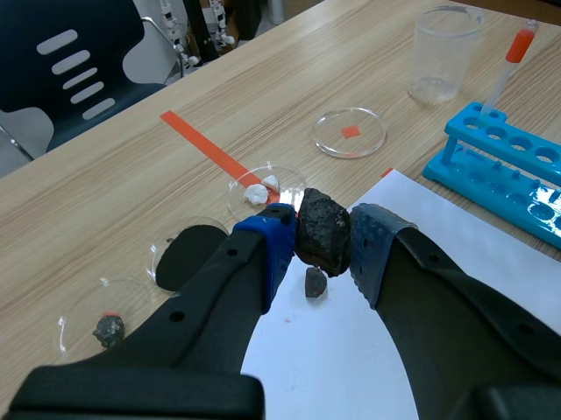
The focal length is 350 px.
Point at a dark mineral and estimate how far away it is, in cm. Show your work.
Location: (324, 222)
Edge pixels: (296, 231), (350, 233)
Size in pixels = √((350 − 296)² + (233 − 231)²) = 54 px
Actual size ≈ 2.3 cm
Depth = focal length × actual size ÷ size in pixels = 350 × 2.3 ÷ 54 = 14.9 cm
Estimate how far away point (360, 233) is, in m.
0.138
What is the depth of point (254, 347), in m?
0.283
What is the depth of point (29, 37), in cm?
77.8
